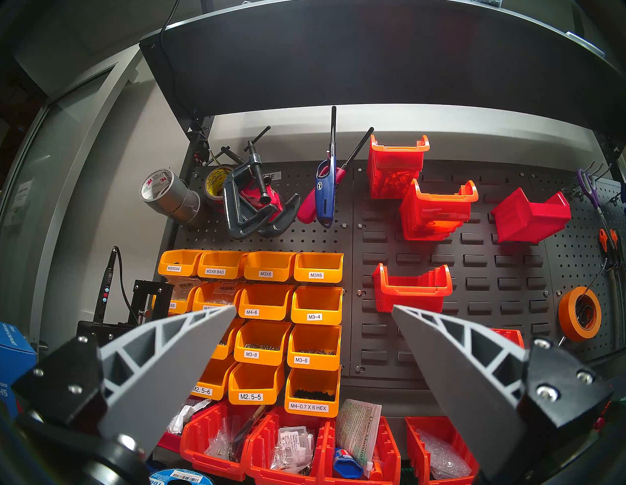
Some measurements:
Operator: If I'm looking through this camera, how far away is the yellow bins at pixel (264, 307)?
Robot: 444 mm
Operator: Find the depth of the pegboard at pixel (477, 272).
Robot: 485 mm
Operator: What's the z-distance of the surface at (295, 239) from the camera?
Robot: 566 mm
Operator: What distance is the surface at (417, 232) from the camera at?
Robot: 465 mm
Operator: Depth estimate for the surface at (347, 382), please.
Robot: 456 mm
Operator: how much behind the surface at (235, 201) is the surface at (390, 207)
Robot: 94 mm
Operator: I'd like the distance from the camera to the surface at (341, 323).
Robot: 491 mm
Operator: What distance is the surface at (335, 438) from the camera at?
Robot: 359 mm
